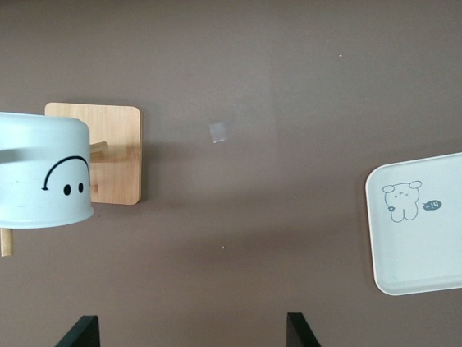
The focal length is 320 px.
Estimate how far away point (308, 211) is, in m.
0.52
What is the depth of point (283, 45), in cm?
48.3
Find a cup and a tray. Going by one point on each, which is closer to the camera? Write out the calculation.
Cup: pixel (33, 182), depth ~ 23.0 cm
Tray: pixel (421, 201), depth ~ 50.3 cm
Compare the depths: 23.0 < 50.3
Closer: cup
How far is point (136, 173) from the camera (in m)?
0.52
